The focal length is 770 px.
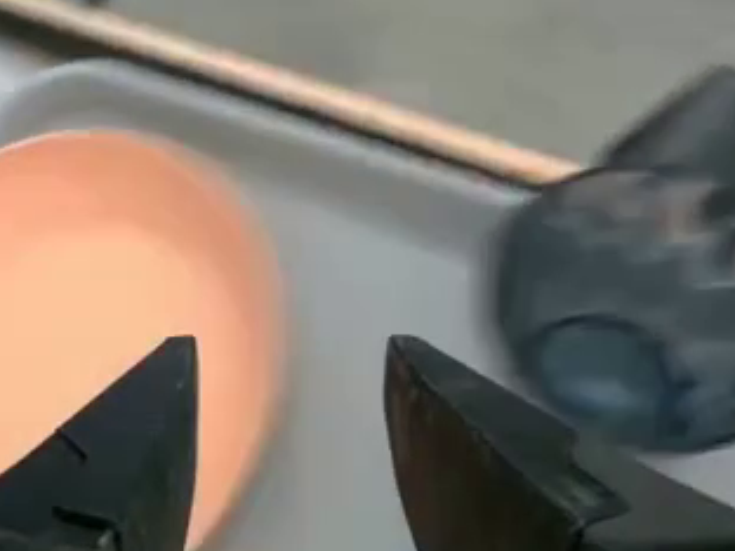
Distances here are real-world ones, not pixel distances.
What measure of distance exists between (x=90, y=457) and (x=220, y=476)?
0.28 meters

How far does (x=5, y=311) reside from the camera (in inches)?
15.20

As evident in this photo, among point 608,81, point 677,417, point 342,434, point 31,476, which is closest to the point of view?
point 31,476

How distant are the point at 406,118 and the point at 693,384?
19.1cm

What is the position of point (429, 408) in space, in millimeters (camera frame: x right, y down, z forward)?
(7, 15, 89)

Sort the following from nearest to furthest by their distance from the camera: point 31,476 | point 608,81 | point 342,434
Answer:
point 31,476, point 342,434, point 608,81

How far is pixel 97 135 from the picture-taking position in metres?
0.39

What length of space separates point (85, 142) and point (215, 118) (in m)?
0.07

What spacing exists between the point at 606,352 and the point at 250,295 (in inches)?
6.11

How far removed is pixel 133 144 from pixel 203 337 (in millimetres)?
107

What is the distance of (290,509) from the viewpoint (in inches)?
12.97

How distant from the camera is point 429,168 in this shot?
0.37 meters

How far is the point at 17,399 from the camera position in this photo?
14.36 inches

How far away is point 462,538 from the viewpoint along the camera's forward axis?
8.2 centimetres

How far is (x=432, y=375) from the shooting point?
0.09 meters

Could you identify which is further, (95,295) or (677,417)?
(95,295)

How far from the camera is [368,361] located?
35.3cm

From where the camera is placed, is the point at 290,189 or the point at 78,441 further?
the point at 290,189

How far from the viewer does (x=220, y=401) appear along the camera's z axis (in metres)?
0.35

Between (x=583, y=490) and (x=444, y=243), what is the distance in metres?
0.31

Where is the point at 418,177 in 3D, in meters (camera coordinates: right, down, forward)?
(0.022, -0.046, 0.366)

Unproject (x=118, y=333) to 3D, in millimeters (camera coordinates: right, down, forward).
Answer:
(-125, 29, 372)

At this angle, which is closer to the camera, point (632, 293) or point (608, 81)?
point (632, 293)
